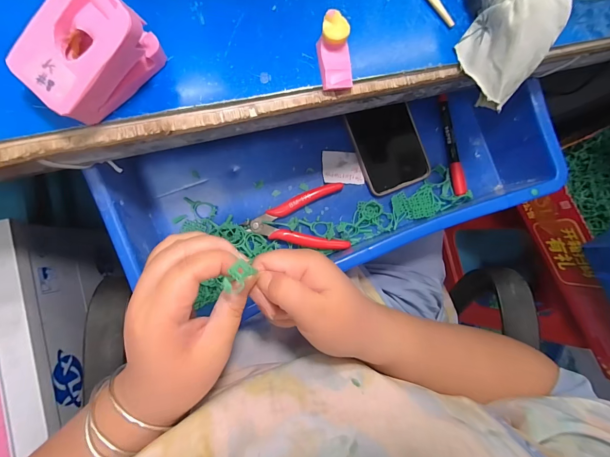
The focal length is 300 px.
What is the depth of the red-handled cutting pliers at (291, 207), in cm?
34.7
